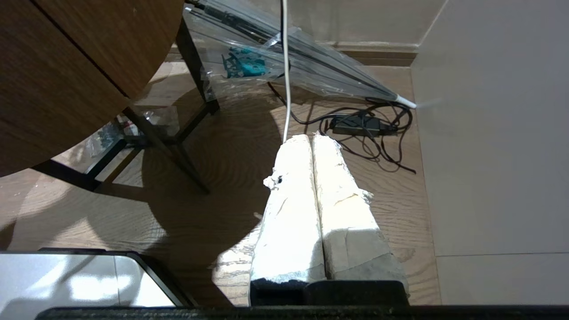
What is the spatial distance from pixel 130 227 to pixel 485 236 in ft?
1.78

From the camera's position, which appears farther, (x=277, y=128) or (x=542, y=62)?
(x=277, y=128)

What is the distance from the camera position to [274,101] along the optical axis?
0.65 m

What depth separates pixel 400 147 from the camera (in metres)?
0.56

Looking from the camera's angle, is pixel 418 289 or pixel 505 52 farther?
pixel 418 289

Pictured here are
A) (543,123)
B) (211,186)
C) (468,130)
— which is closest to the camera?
(543,123)

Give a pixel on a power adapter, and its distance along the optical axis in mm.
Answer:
[359,125], 583 mm

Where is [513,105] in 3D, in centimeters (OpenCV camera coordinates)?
(24.1, -5.9, 29.9)

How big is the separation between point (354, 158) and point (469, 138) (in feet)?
0.69

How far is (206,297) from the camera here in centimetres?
45.9

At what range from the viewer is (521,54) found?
297 mm

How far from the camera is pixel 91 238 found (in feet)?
1.65

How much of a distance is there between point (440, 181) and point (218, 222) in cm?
38.1

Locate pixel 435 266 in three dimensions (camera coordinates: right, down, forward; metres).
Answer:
(0.247, 0.174, 0.469)

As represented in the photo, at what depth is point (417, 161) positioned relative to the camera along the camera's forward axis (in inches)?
21.38

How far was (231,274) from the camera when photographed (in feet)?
1.54

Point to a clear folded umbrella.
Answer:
(302, 62)

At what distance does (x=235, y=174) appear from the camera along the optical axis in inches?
21.47

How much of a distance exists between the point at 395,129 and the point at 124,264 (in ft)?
1.71
